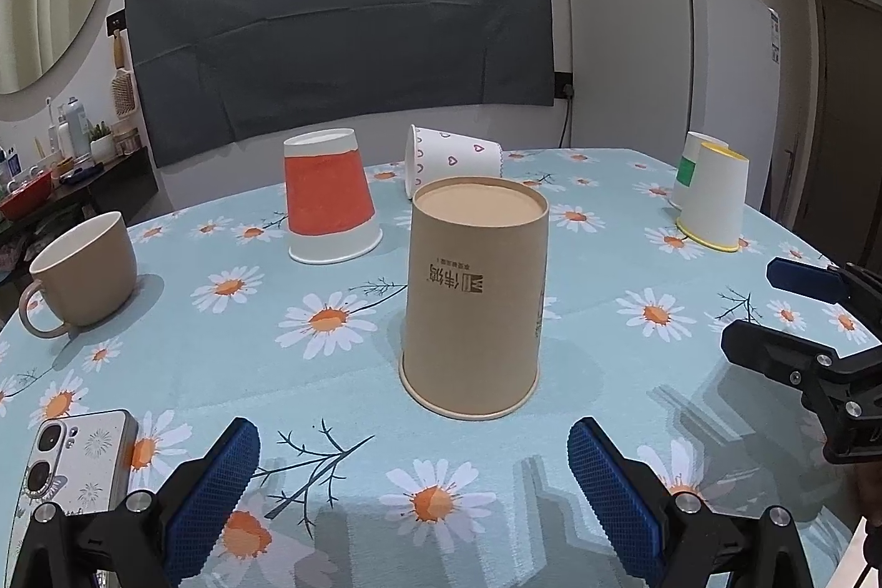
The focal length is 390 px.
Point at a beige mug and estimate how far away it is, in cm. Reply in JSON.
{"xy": [85, 271], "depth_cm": 20.9}
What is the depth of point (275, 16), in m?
0.68
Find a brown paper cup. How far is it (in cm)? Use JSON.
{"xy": [480, 232], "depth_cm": 12.0}
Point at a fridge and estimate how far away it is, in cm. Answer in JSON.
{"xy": [674, 46], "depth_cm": 56.9}
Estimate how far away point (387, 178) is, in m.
0.44
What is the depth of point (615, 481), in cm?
7.7
